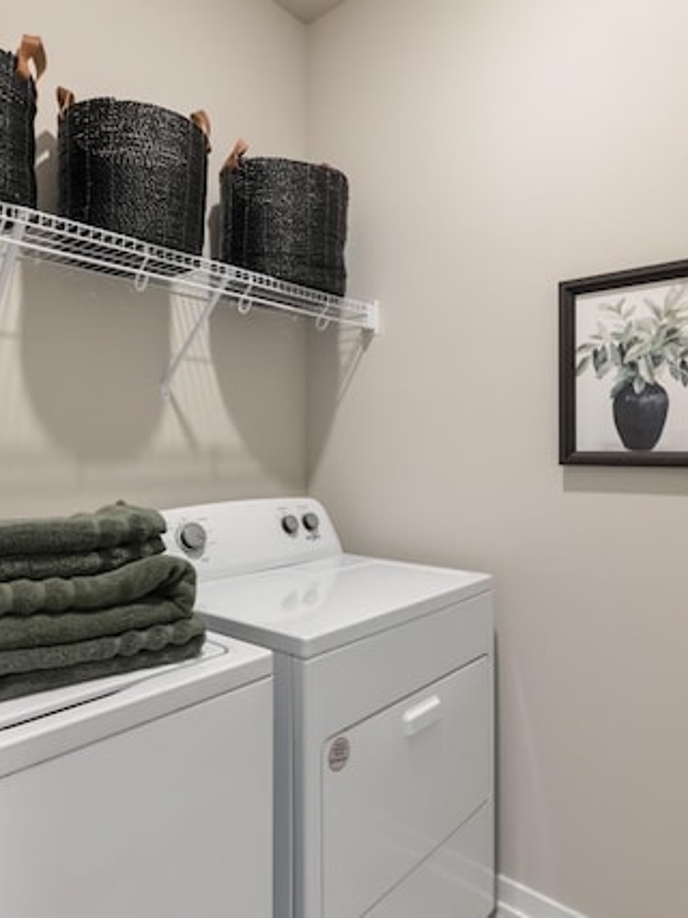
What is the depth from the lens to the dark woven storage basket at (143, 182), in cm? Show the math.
Edge pixels: (59, 89), (202, 255)
Physical size across the line of sight ≈ 42.5 cm
Size in the image = √((202 - 59)² + (255 - 89)²) = 219 px
Focal length ≈ 690 px
Depth = focal length × physical size / size in the image = 690 × 42.5 / 219 = 133.9 cm
